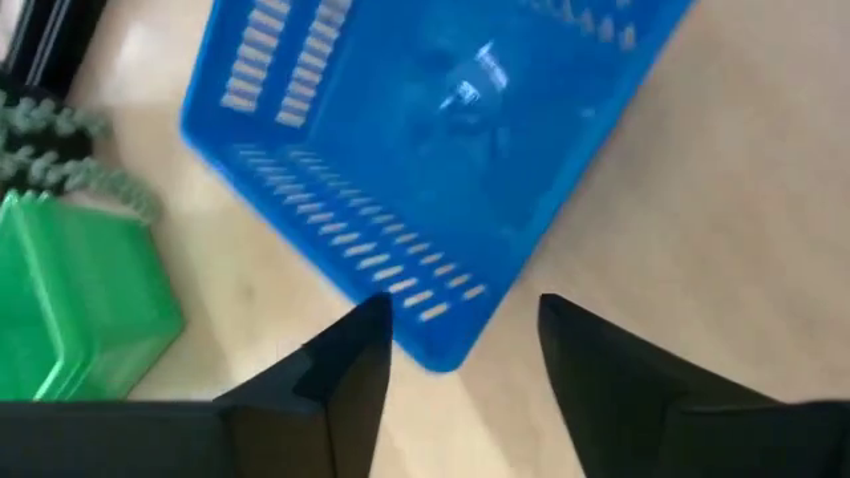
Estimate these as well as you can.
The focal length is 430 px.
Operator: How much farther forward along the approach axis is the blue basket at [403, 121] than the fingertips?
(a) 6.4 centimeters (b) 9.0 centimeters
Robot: b
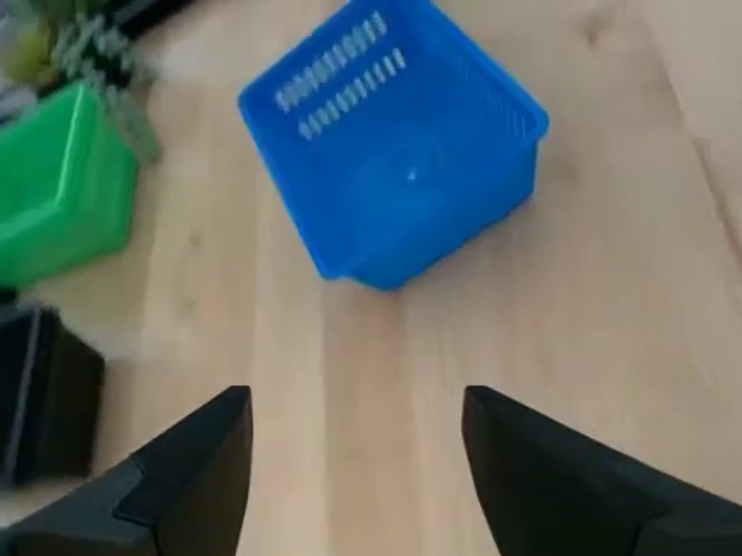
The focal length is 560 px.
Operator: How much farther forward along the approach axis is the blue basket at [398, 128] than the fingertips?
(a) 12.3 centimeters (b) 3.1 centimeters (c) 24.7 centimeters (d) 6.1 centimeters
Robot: c
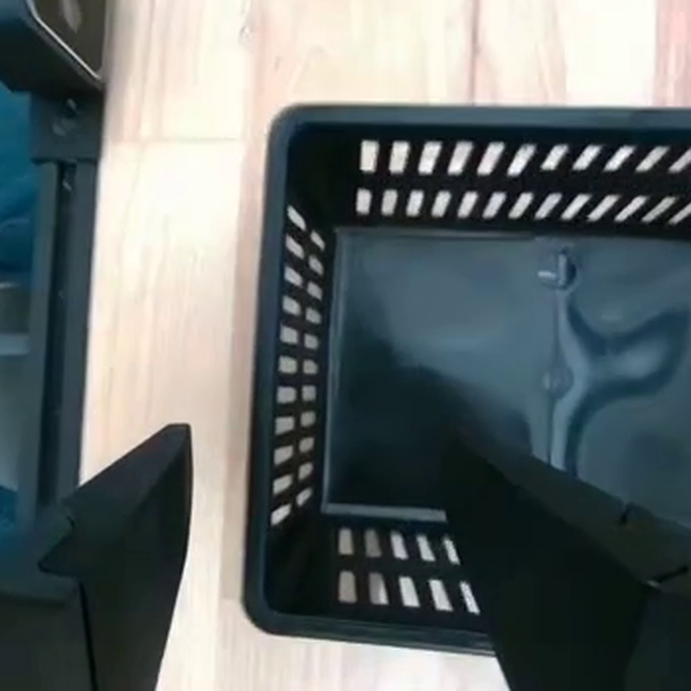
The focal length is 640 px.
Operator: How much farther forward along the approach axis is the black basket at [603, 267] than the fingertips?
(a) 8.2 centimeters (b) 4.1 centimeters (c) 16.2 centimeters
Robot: a
